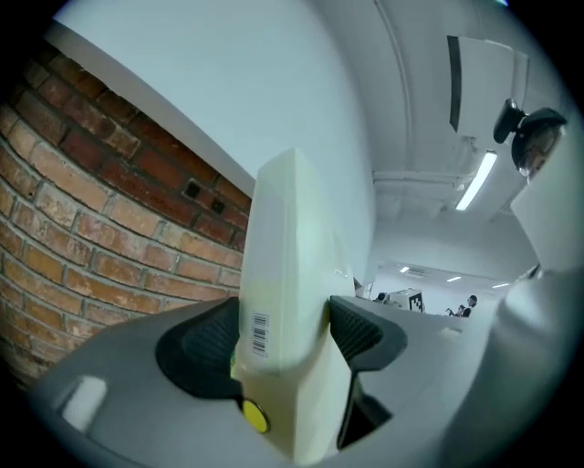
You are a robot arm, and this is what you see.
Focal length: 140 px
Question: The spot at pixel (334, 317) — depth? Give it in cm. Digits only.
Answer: 8.6

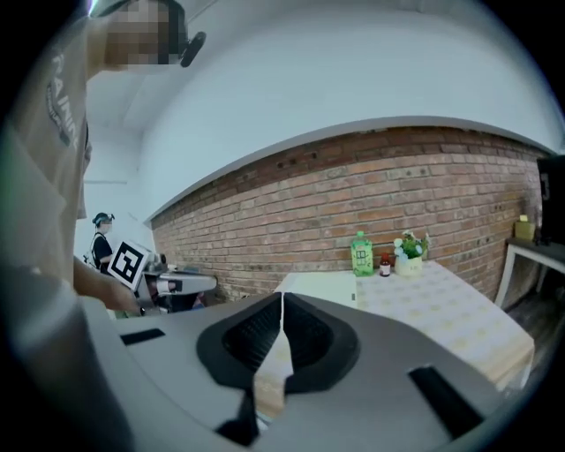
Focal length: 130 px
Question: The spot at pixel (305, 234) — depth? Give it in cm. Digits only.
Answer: 70.4

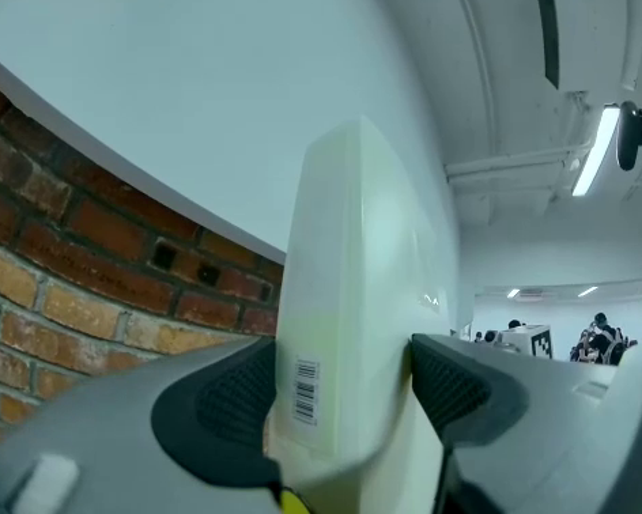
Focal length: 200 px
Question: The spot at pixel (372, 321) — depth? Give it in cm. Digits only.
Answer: 7.8

